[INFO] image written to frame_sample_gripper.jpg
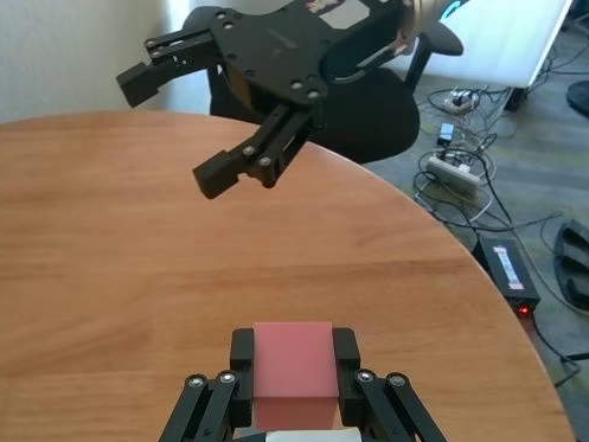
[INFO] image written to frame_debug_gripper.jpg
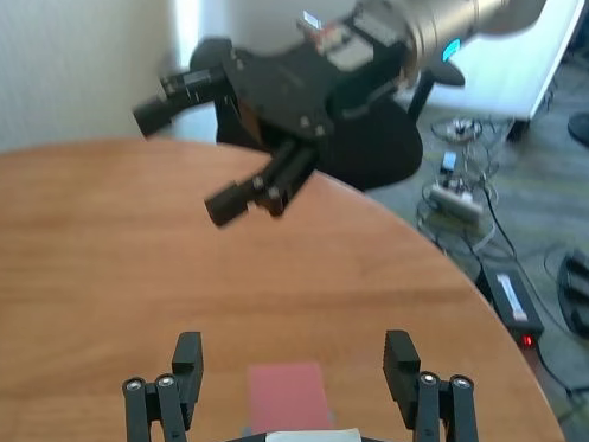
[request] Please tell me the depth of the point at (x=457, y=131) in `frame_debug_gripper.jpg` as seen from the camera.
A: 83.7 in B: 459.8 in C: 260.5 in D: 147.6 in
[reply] A
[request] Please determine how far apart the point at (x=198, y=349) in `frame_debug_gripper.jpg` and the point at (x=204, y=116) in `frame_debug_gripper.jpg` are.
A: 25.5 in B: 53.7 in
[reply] B
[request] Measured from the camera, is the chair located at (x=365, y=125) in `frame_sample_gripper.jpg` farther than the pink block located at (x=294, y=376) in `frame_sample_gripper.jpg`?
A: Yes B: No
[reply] A
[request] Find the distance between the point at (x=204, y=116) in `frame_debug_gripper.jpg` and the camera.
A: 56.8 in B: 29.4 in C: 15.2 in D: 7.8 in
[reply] A
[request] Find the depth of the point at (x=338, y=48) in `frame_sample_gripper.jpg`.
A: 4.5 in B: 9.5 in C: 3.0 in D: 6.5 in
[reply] B
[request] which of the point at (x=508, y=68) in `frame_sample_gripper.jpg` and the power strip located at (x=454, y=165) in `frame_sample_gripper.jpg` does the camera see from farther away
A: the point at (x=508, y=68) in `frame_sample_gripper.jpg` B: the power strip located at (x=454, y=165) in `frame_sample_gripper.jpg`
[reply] B
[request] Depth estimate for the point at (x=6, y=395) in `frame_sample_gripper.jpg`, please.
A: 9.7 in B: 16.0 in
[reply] A
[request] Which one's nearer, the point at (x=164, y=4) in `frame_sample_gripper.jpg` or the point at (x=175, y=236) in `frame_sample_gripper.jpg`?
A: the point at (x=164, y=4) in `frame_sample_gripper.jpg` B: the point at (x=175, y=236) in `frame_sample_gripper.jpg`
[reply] B
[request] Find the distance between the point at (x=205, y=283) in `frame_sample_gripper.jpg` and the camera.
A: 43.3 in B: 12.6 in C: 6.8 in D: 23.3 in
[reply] B
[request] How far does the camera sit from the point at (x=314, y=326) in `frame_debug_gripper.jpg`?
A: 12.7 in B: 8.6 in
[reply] A
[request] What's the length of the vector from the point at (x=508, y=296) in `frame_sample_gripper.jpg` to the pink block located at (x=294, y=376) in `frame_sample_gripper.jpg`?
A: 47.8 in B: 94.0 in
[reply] A
